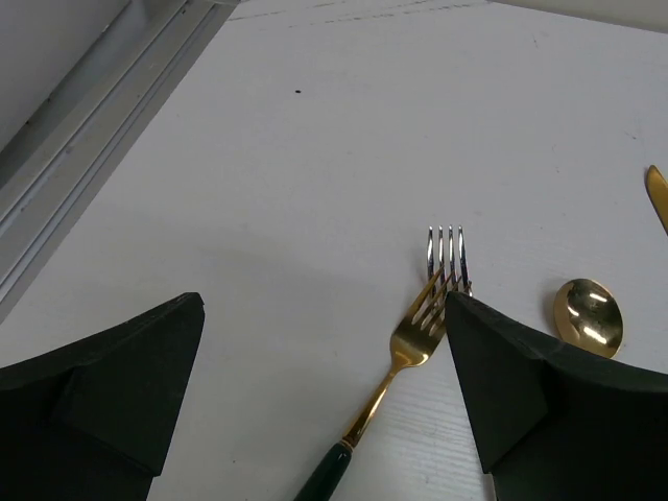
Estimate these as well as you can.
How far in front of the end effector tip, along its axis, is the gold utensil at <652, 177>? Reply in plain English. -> Approximately 152 mm.
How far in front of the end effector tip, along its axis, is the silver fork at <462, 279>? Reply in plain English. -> Approximately 62 mm.
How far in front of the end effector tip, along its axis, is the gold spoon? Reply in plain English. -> Approximately 34 mm.
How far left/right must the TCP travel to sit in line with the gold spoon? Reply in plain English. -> Best guess: 146 mm right.
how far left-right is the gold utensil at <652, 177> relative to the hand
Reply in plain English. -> Roughly 241 mm right for the gold utensil at <652, 177>.
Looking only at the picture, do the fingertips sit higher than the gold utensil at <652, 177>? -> No.
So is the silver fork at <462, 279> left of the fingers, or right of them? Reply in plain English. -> The answer is right.
